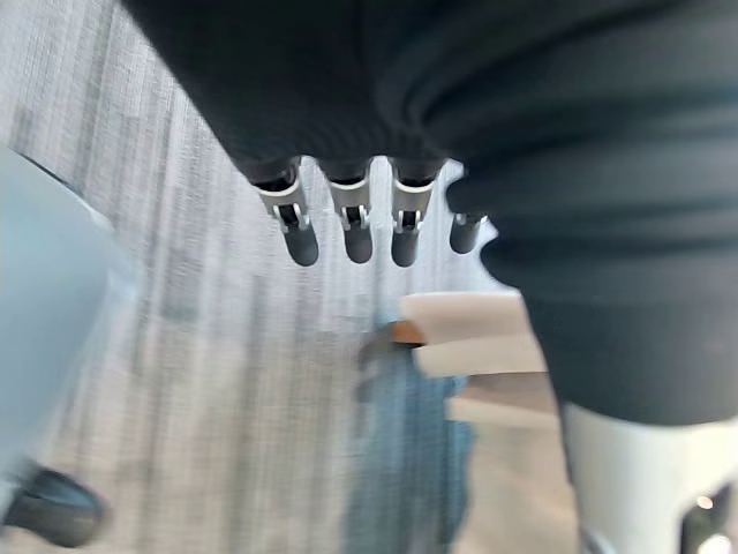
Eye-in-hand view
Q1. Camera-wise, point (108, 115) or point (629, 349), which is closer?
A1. point (629, 349)

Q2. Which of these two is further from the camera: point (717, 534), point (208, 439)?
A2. point (208, 439)

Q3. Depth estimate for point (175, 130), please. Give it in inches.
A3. 20.1

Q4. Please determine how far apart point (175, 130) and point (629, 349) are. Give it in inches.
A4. 24.1

